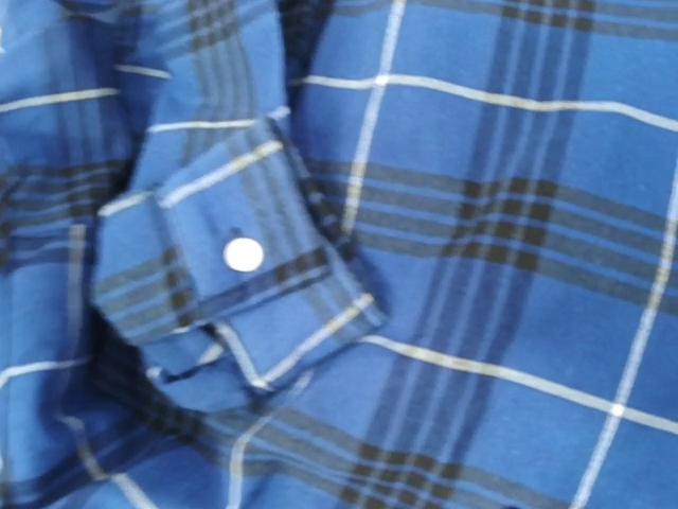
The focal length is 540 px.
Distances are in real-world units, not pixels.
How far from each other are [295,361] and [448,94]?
122 millimetres

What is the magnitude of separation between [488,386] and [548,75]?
12.1 centimetres

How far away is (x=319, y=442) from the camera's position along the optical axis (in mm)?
198

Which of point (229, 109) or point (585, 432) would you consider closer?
point (585, 432)

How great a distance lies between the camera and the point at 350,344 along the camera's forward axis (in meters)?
0.21

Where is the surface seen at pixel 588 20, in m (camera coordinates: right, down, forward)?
(0.102, -0.094, 0.194)

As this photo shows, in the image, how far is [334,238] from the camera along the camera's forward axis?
8.47 inches

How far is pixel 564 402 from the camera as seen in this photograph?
0.567ft

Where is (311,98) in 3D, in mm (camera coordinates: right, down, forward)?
(-10, -69, 234)

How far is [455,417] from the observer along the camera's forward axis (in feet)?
0.61

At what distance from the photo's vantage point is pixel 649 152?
17.7 cm

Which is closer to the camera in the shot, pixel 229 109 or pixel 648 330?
pixel 648 330

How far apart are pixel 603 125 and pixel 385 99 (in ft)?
0.28

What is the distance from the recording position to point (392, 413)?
194 mm

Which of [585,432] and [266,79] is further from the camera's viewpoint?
[266,79]

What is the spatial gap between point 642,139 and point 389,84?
10.2 centimetres

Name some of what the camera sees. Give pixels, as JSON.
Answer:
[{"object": "buttoned cuff", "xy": [245, 256]}]

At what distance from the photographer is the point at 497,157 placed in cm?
20.2
